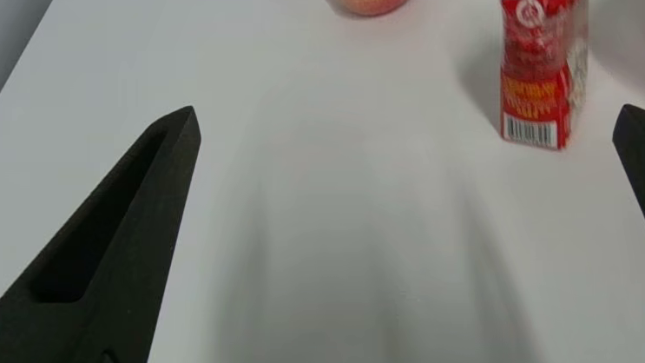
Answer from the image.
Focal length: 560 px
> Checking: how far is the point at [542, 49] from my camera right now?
23.8 cm.
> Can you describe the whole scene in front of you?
I'm looking down at a smooth white surface that is mostly empty. A red package stands towards the upper right, and part of a round reddish object shows at the top edge. Dark gripper fingers come in from the left and right sides.
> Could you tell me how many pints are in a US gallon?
Eight pints
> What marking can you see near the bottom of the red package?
There is a black-and-white barcode near the bottom of the red package.
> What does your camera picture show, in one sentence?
It shows a mostly bare white surface between dark gripper fingers, with a red package and part of a round, reddish object farther back.
